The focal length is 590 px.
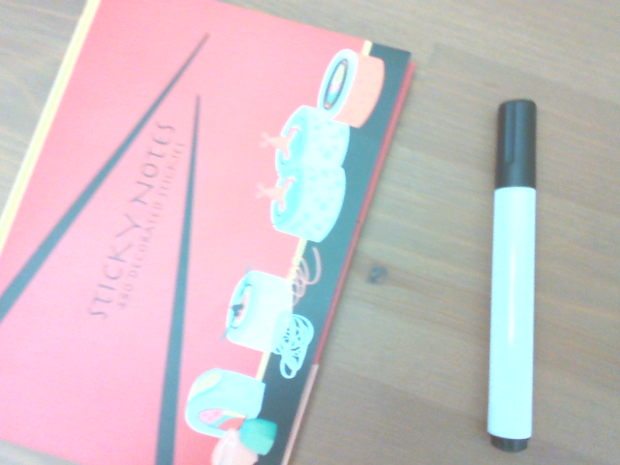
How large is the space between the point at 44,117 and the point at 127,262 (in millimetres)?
65

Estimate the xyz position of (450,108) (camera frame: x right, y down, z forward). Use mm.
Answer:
(56, -48, 237)

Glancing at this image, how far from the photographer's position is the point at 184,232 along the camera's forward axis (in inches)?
8.77

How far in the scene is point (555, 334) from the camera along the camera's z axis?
8.96 inches

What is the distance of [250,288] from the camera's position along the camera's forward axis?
0.723 ft

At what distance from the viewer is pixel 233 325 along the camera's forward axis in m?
0.219

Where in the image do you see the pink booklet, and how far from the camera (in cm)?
[195,242], 22.2 cm

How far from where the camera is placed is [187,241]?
222mm

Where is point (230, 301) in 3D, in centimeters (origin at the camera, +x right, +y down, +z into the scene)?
(-3.0, 2.8, 22.0)

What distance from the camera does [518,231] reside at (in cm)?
22.0

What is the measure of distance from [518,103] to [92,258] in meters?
0.171

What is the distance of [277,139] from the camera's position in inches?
8.90

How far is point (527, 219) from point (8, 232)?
19.5cm

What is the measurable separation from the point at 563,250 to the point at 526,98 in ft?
0.204

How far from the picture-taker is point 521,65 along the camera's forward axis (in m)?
0.239
